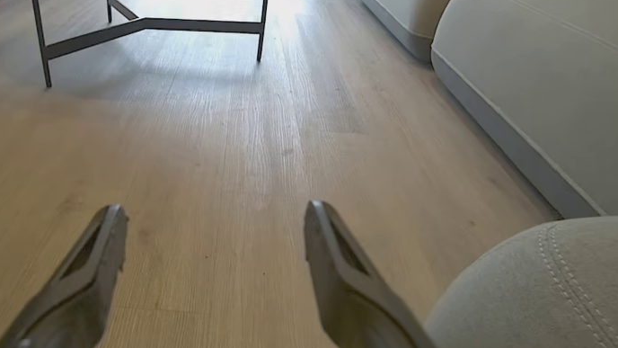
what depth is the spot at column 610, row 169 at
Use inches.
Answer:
31.4 in
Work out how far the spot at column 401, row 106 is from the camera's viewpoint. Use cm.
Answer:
130.1 cm
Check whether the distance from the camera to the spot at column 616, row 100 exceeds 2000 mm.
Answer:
no
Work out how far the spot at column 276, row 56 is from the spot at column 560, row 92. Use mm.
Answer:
870 mm
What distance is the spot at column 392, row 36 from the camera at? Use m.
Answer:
1.867 m
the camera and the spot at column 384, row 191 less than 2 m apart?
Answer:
yes
